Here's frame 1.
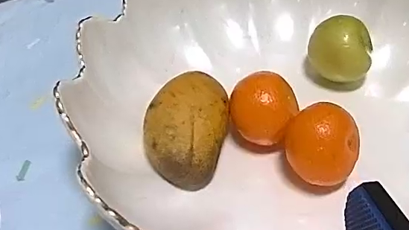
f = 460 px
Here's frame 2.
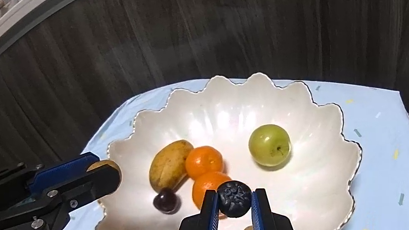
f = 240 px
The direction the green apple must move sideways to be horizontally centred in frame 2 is left.
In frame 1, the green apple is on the right.
